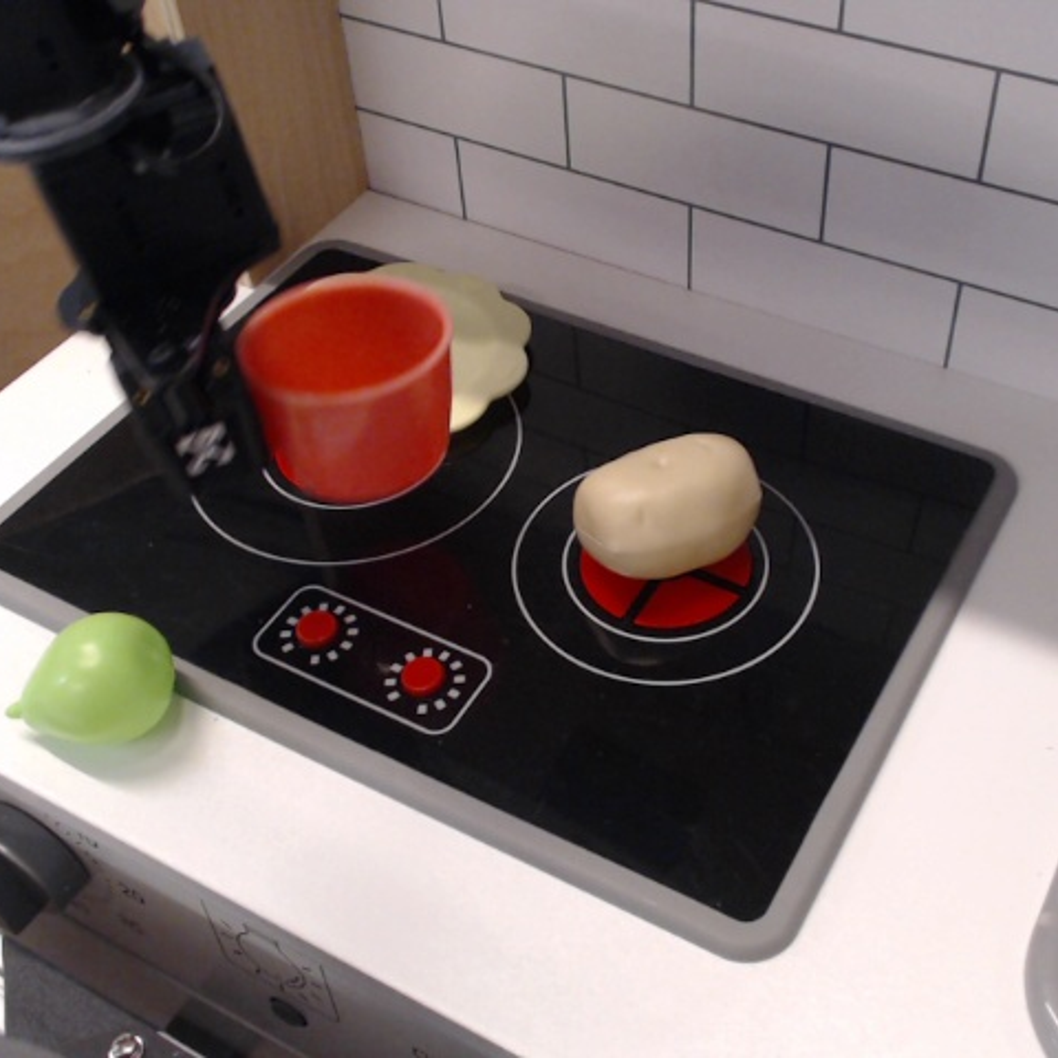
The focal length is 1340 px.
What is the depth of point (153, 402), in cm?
33.5
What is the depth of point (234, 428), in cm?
36.3
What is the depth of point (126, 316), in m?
0.319
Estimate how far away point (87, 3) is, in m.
0.286
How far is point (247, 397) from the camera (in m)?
0.347
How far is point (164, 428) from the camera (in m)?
0.341
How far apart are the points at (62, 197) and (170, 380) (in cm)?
4.8
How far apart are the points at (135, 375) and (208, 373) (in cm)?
1.8
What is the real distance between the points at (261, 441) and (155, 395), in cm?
3.5
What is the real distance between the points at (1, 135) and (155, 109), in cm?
3.3
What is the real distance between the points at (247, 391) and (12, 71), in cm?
9.3
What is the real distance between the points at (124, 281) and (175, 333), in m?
0.023
